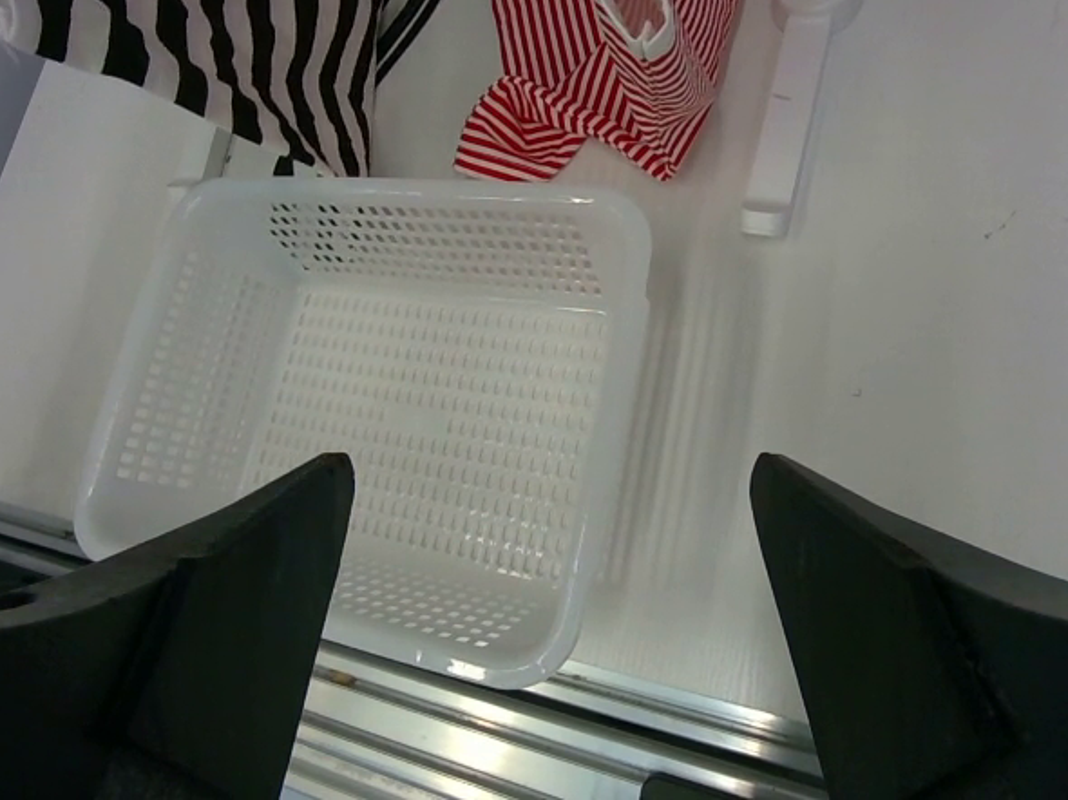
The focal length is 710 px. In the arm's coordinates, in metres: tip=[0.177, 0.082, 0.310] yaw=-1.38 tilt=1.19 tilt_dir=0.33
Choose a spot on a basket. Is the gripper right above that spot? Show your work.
Basket: at (438, 330)
Spot straight below the gripper: (721, 542)
Gap right in the image ≈ -0.191 m
Gap up in the image ≈ 0.156 m
Image right, in the arm's axes = (cos(yaw), sin(yaw)) = (cos(-1.38), sin(-1.38)) = (0.190, -0.982)
Image up, in the arm's axes = (-sin(yaw), cos(yaw)) = (0.982, 0.190)
Move = gap right * image right + gap up * image up = -0.191 * (0.190, -0.982) + 0.156 * (0.982, 0.190) = (0.117, 0.217) m
Goal = tip + move = (0.177, 0.082) + (0.117, 0.217) = (0.294, 0.299) m
Distance to move = sqrt(0.117^2 + 0.217^2) = 0.247 m
Lined up (within 0.02 m)? 0.247 >= 0.02, so no
